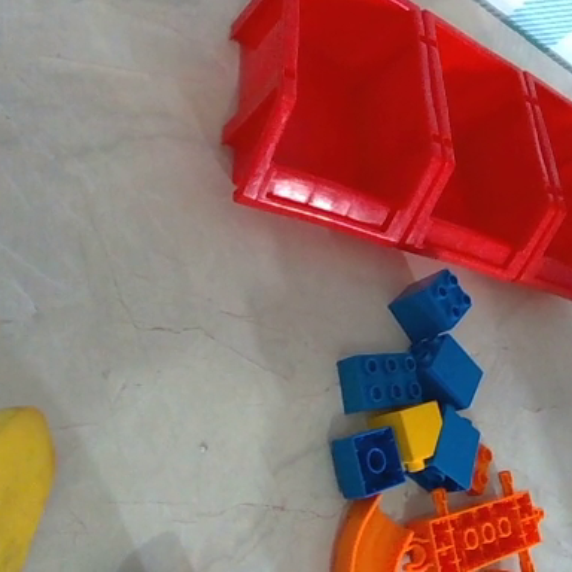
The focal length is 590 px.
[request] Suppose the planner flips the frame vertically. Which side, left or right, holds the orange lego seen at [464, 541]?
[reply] Right.
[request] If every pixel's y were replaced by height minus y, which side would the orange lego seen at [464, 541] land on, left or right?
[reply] Right.
